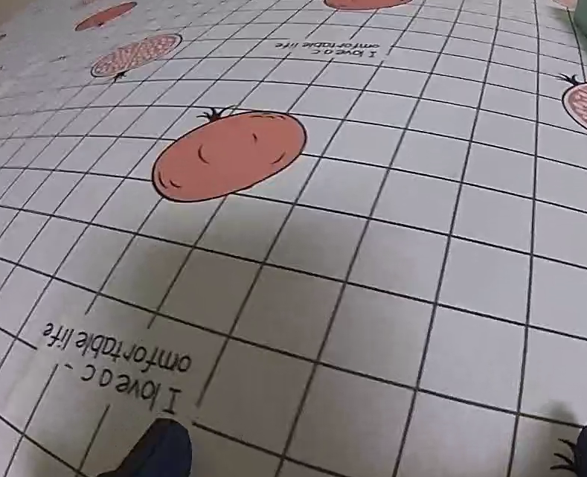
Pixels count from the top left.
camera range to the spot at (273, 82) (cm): 22.6
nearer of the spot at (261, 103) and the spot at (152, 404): spot at (152, 404)
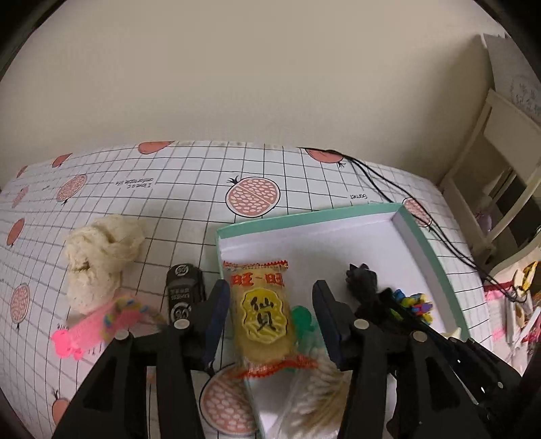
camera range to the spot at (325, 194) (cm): 26.1
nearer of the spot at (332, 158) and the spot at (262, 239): spot at (262, 239)
